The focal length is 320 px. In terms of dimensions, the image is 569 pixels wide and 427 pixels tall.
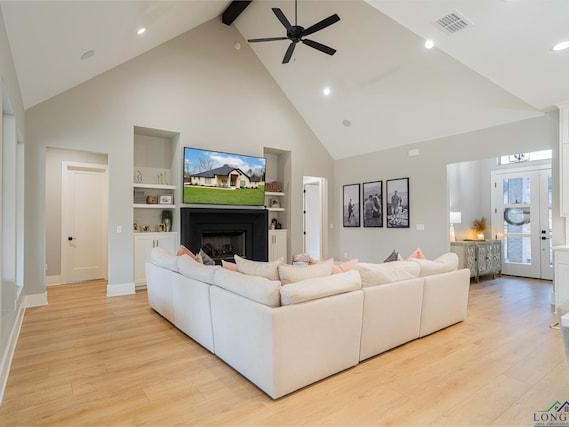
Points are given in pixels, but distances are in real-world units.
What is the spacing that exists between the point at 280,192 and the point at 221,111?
230cm

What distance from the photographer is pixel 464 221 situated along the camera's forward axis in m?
7.56

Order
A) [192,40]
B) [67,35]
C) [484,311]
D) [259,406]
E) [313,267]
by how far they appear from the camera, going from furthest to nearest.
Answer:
[192,40]
[484,311]
[67,35]
[313,267]
[259,406]

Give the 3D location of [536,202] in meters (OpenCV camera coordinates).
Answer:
(5.31, -0.23, 6.91)

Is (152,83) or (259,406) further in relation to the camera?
(152,83)

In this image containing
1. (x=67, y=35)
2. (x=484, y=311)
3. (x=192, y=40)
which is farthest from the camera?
(x=192, y=40)

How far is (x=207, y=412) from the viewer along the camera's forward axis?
6.85 ft

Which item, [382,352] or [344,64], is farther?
[344,64]

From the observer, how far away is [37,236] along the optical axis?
4.72 m

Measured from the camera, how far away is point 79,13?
3.25m

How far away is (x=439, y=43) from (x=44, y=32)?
4215mm

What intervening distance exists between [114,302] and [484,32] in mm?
5864

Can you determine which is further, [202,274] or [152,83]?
[152,83]

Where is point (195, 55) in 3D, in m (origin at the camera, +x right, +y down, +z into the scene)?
(-1.75, -3.09, 6.31)

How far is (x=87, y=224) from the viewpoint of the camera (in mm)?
6552

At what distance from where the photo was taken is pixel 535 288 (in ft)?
19.5

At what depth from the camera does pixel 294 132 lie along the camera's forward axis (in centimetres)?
784

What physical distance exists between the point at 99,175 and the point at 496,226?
891 cm

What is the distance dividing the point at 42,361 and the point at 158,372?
1.11m

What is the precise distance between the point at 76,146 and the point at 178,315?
3.39 m

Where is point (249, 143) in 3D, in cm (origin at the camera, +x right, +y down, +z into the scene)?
(-77, -153, 706)

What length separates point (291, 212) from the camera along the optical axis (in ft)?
25.4

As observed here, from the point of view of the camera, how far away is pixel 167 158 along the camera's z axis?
6479 mm
